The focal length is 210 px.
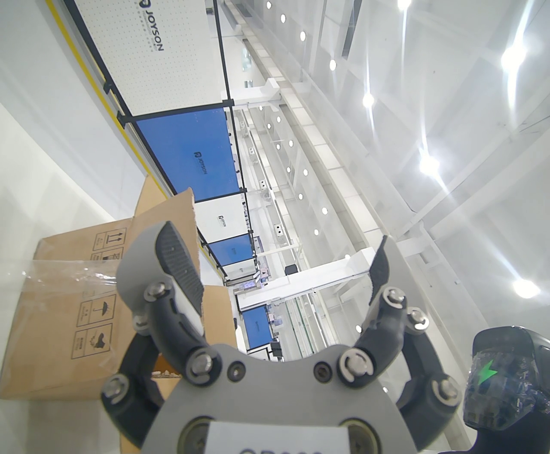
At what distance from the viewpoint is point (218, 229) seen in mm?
4130

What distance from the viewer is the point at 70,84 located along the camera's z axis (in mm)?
1317

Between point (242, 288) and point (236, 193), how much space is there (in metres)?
4.18

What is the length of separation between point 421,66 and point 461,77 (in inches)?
41.56

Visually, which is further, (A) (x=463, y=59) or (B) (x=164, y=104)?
(A) (x=463, y=59)

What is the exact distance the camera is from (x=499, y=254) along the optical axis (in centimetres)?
370.5

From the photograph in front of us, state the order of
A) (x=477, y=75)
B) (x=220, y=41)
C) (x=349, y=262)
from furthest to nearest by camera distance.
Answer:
(x=349, y=262), (x=477, y=75), (x=220, y=41)

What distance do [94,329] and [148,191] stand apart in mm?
256

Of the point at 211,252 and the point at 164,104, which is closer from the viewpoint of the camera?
the point at 164,104

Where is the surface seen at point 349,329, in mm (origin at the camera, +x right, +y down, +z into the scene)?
(2728, 4075, 8088)

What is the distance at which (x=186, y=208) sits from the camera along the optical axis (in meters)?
0.32

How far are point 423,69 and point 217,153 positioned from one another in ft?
16.27

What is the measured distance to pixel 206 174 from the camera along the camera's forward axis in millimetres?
2949

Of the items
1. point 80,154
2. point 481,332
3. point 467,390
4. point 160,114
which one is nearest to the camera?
point 467,390

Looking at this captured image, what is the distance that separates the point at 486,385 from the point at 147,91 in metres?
2.80

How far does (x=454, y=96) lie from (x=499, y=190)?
2047 mm

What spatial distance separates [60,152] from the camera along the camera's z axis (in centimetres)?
115.1

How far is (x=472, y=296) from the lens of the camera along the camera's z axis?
444.8 centimetres

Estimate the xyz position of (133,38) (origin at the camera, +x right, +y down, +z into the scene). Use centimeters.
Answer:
(-121.6, -154.6, 154.9)

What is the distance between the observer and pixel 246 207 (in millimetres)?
3797

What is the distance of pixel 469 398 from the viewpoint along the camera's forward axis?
13.93 inches

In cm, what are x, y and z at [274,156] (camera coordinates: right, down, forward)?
(-27.1, -320.0, 928.5)

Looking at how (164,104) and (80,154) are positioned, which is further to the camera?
(164,104)
